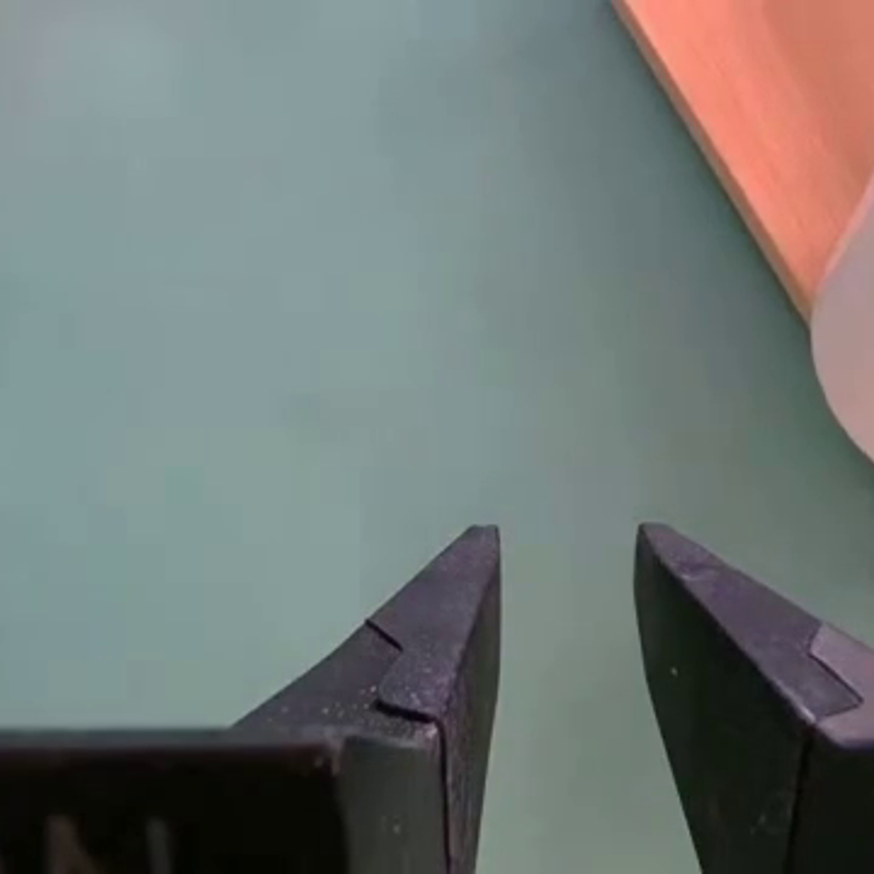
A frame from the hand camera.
**Moving the wooden tray near (787, 74) which way, left or right, would make it more off-centre in the picture?**
right

**With x growing to the right, is centre_x minus the wooden tray near (787, 74)'s x less than zero?**
yes

